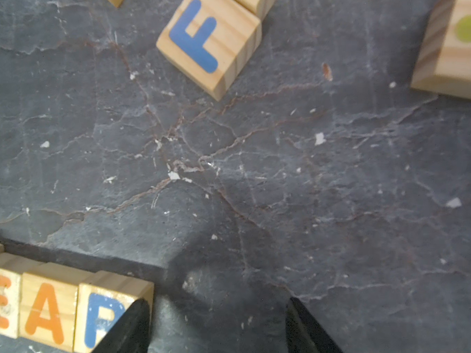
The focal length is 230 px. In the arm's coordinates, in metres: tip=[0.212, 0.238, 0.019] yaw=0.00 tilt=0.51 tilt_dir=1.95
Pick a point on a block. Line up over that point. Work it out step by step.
Block: at (208, 41)
Going straight down, the gripper lands at: (224, 305)
Offset right in the image ≈ -0.004 m
Offset up in the image ≈ 0.101 m
Image right, in the arm's axes = (cos(yaw), sin(yaw)) = (cos(0.00), sin(0.00)) = (1.000, 0.000)
Image up, in the arm's axes = (-sin(yaw), cos(yaw)) = (0.000, 1.000)
Move = offset right × image right + offset up × image up = -0.004 × (1.000, 0.000) + 0.101 × (0.000, 1.000) = (-0.004, 0.101) m
Goal = tip + move = (0.212, 0.238) + (-0.004, 0.101) = (0.208, 0.339) m
Distance to move = √((-0.004)² + 0.101²) = 0.101 m
Lined up before the move (within 0.02 m)? 0.101 ≥ 0.02, so no
